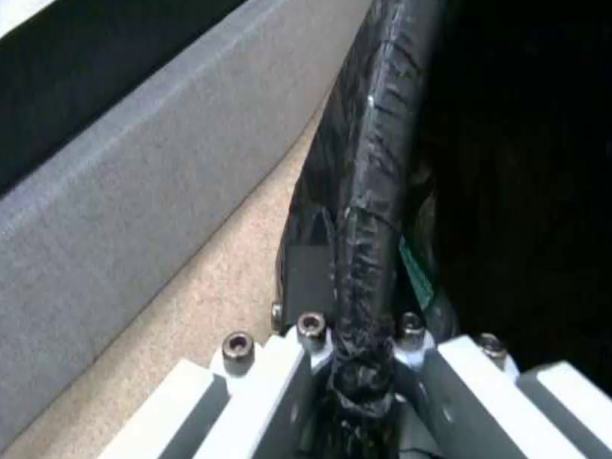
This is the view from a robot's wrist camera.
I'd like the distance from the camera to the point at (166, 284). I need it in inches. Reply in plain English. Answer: The depth of the point at (166, 284) is 18.7 in.
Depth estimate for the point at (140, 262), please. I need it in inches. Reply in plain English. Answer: In this image, the depth of the point at (140, 262) is roughly 17.1 in.
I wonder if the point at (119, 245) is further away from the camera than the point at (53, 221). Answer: Yes
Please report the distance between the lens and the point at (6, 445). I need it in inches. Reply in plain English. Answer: The point at (6, 445) sits 15.1 in from the camera.
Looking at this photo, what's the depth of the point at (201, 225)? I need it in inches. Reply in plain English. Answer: Relative to the camera, the point at (201, 225) sits at a depth of 19.5 in.
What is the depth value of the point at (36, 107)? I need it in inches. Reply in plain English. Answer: Along the camera's viewing axis, the point at (36, 107) is 12.8 in out.
